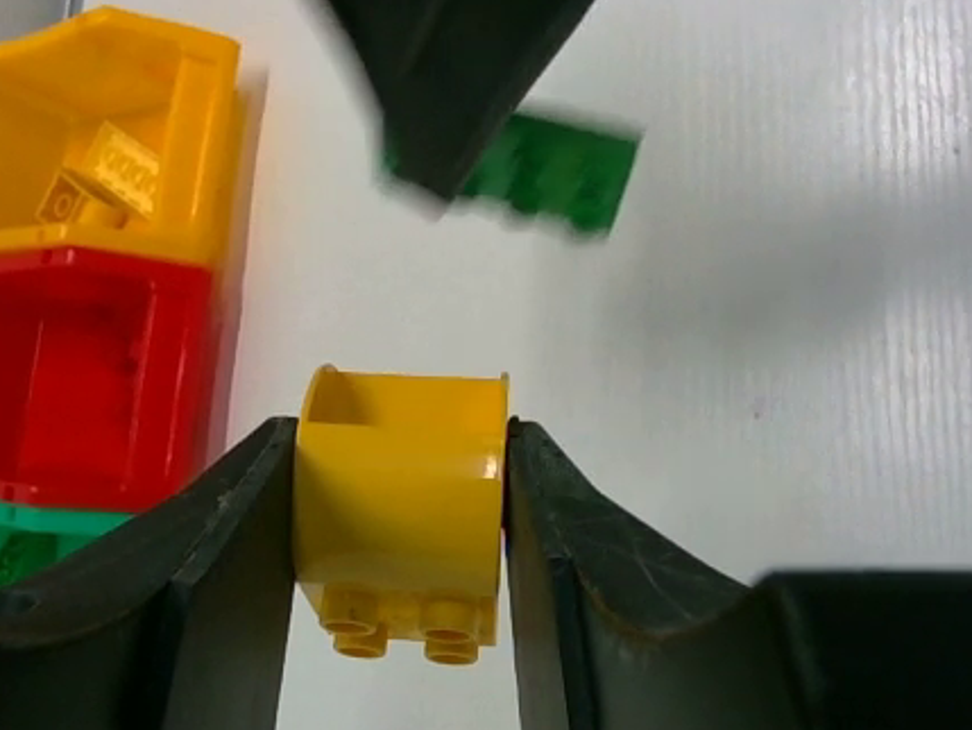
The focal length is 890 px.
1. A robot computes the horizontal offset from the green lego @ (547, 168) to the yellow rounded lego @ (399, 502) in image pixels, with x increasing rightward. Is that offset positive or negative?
negative
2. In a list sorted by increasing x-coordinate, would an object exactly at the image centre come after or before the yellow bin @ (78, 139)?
after
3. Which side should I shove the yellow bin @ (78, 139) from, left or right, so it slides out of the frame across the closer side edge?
right
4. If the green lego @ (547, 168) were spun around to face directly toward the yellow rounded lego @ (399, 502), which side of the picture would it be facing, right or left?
left
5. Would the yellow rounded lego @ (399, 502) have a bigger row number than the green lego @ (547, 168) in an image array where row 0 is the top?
yes
